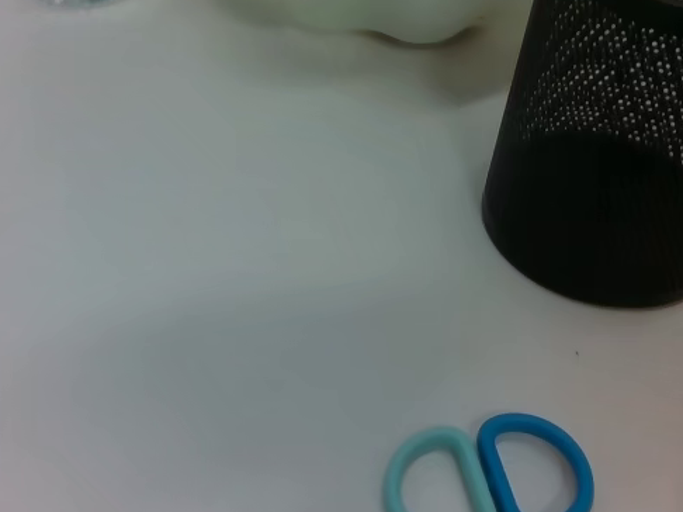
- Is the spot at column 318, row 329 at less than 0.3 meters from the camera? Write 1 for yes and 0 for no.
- 1
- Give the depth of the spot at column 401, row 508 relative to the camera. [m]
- In this image, the depth of the spot at column 401, row 508 is roughly 0.215 meters.
